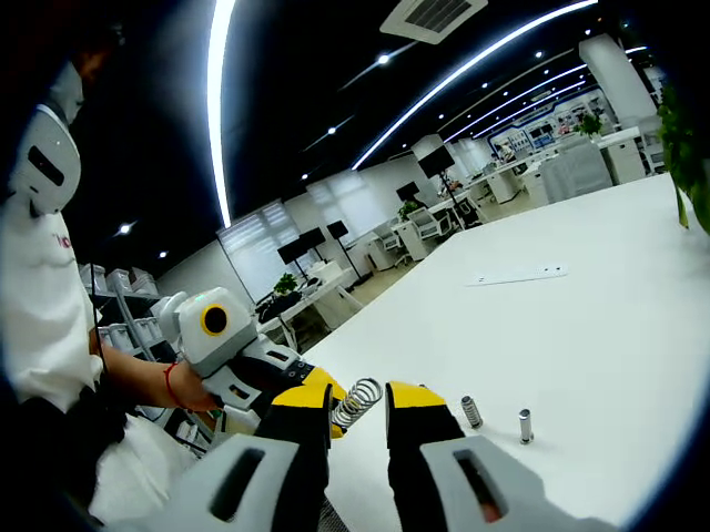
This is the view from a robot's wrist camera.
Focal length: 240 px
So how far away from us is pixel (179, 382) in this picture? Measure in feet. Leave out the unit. 0.6
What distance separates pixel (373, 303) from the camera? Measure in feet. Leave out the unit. 3.1
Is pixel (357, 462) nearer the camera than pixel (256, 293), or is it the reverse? pixel (357, 462)
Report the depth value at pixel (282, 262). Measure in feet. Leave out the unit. 15.6
